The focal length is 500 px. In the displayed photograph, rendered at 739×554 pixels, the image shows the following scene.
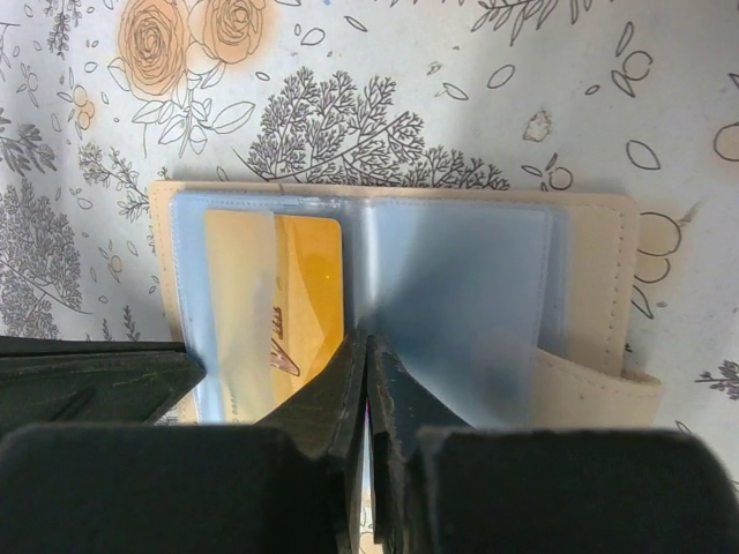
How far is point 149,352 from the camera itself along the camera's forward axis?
0.588 feet

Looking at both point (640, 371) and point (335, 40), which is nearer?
point (640, 371)

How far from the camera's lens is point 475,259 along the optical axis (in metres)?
0.132

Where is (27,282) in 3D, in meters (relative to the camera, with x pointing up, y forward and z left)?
(-0.003, 0.257, 0.178)

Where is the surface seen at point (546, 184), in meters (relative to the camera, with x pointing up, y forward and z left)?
(0.023, 0.123, -0.044)

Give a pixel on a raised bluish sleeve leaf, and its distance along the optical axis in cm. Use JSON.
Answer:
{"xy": [453, 301], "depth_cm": 13.8}

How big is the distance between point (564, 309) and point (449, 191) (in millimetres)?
43

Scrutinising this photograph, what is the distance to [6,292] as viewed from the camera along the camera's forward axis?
0.270 meters

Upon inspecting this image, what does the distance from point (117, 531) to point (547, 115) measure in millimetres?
121

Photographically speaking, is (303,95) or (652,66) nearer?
(652,66)

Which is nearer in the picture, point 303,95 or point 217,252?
point 303,95

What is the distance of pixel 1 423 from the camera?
160mm

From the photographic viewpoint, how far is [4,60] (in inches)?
9.23

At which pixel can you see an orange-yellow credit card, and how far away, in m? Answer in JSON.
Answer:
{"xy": [274, 287], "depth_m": 0.163}

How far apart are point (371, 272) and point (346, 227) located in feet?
0.050

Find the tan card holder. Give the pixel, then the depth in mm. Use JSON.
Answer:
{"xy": [596, 287], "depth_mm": 120}

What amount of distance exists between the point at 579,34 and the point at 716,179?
0.145 ft

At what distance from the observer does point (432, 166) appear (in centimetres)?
13.7

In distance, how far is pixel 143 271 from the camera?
207mm

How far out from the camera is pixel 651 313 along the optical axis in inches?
4.55
